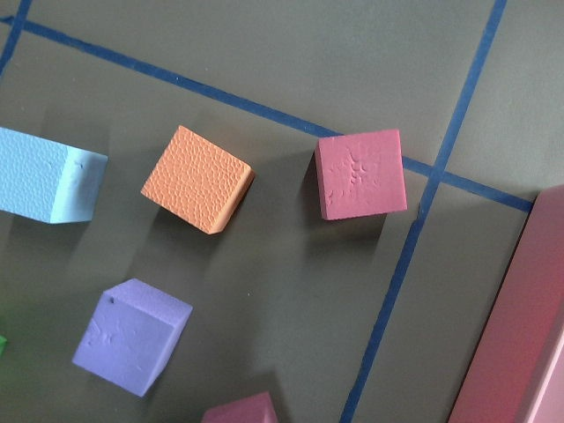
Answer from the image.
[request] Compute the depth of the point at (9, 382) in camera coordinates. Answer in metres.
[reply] Approximately 0.368 metres.
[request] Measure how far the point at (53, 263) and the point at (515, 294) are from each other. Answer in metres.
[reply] My estimate is 0.398 metres.
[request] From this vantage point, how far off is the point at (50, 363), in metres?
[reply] It's about 0.367 metres away.
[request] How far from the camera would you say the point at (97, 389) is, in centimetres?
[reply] It's roughly 36.6 centimetres from the lens.
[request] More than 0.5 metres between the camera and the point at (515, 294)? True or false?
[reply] False.
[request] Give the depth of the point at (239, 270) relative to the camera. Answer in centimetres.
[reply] Maybe 36.3 centimetres.
